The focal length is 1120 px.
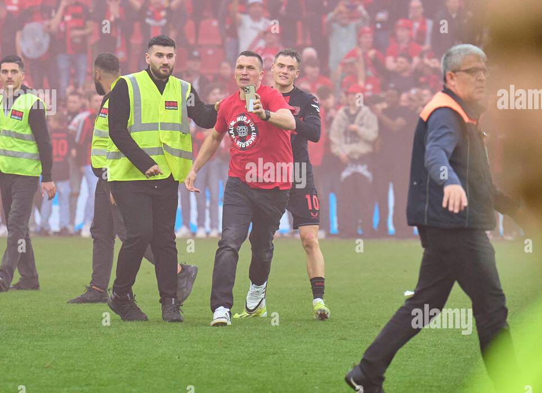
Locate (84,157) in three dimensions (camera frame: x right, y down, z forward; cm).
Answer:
(-329, -69, 1972)

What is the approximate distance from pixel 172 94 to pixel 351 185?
35.8 ft

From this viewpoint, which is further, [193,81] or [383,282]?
[193,81]

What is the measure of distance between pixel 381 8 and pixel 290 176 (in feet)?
40.9

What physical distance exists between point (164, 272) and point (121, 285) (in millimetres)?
353

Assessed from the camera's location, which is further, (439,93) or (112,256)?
(112,256)

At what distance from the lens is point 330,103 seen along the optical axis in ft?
64.7

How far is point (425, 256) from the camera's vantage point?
575 cm

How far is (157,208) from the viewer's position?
8.82 meters

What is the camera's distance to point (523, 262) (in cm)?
1495

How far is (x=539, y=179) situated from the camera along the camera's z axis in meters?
17.7

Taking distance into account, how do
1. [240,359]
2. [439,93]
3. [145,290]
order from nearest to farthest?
1. [439,93]
2. [240,359]
3. [145,290]

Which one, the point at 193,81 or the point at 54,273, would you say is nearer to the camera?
the point at 54,273

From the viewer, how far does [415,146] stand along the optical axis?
572 cm

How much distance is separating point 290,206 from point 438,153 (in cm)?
427

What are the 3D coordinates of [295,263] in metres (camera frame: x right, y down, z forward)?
(0.32, 0.89, 14.78)

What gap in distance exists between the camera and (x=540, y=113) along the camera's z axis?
58.3ft

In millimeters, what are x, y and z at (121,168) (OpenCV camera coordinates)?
(-1165, -215, 8724)

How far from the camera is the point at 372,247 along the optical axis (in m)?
17.6

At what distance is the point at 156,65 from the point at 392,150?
11.1 m

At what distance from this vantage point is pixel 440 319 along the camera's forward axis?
30.0 feet

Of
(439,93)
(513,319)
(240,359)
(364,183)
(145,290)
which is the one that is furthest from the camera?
(364,183)

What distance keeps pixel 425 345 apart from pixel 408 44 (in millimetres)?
13083
